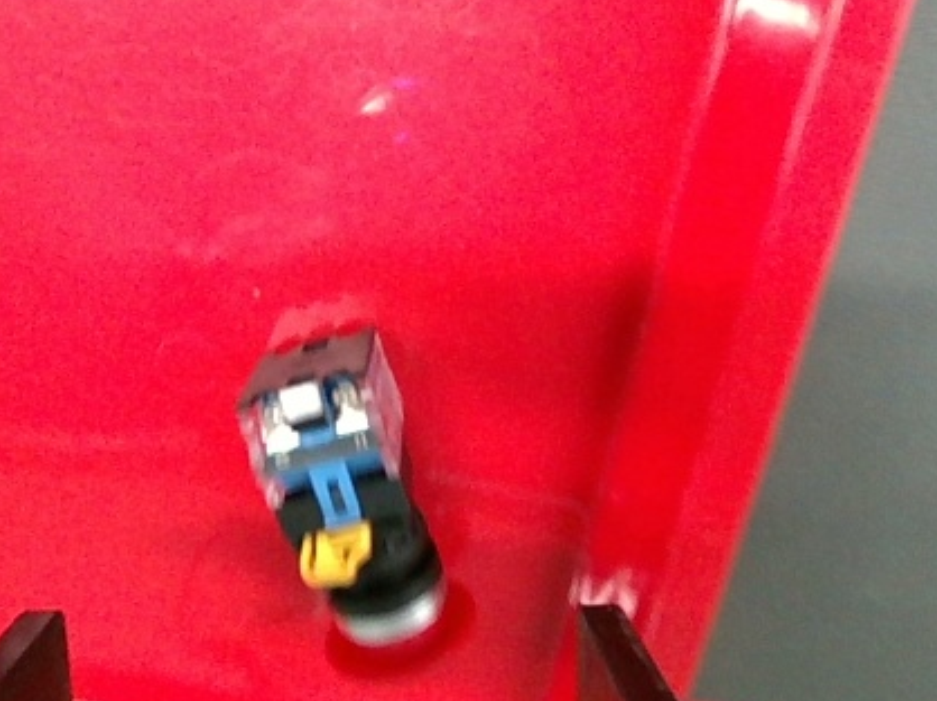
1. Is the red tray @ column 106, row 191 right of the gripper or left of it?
Relative to the gripper, the red tray @ column 106, row 191 is on the left.
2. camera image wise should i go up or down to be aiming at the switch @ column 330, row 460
To point straight at the switch @ column 330, row 460, the robot's hand shifts in its camera picture up.
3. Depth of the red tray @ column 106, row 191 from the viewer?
From the lens, the red tray @ column 106, row 191 is about 20cm away.
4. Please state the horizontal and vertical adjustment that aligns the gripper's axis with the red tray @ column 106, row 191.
To line the gripper up with the red tray @ column 106, row 191 in its own frame, it should move 5cm left and 9cm up.
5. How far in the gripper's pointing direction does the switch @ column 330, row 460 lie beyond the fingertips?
Measured along the approach axis, the fingertips are short of the switch @ column 330, row 460 by 2cm.
